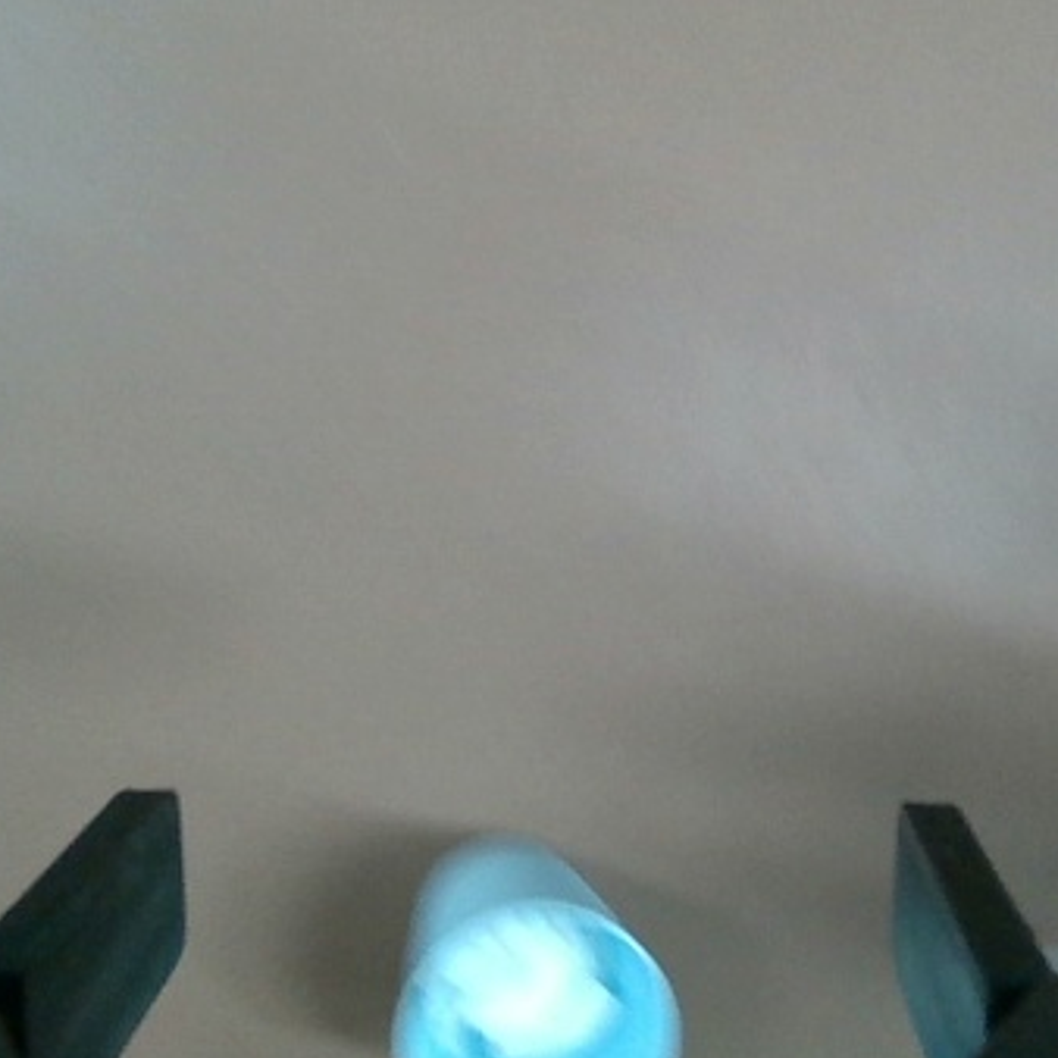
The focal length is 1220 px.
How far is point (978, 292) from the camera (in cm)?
45.2
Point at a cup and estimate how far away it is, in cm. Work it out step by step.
Location: (505, 950)
Endpoints: (402, 992), (671, 992)
Apparent span = 671 − 402 = 269 px
True span ≈ 7.2 cm
Distance from the camera = focal length × true span ÷ apparent span = 1220 × 7.2 ÷ 269 = 32.7 cm
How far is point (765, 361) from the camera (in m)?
0.435
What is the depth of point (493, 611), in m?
0.417
